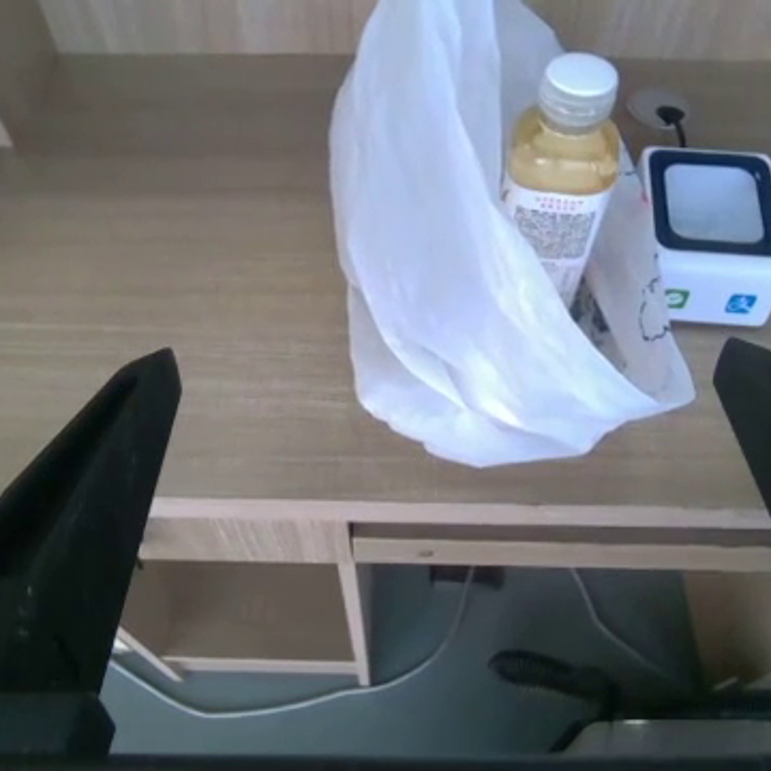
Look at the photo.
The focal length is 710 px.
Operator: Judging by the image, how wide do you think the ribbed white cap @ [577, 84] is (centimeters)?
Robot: 3.7 cm
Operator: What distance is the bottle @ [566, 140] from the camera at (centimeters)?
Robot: 37.7 cm
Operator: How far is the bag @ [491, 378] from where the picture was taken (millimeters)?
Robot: 370 mm
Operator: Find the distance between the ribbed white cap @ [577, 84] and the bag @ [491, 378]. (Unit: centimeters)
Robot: 15.6 cm
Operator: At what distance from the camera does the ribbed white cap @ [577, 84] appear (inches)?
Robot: 14.2 in
